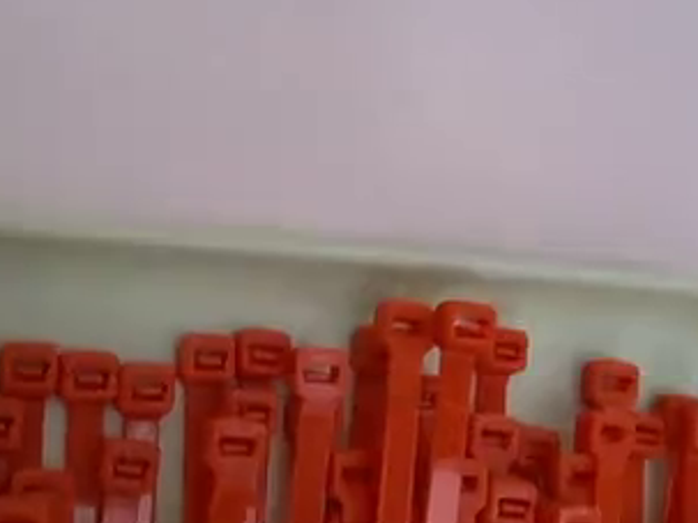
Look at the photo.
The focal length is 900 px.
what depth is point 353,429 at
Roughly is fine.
about 6 in
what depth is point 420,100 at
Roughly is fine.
about 7 in
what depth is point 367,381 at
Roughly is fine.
about 6 in
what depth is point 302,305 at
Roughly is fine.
about 6 in
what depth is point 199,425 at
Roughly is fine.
about 6 in
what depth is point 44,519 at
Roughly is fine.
about 5 in
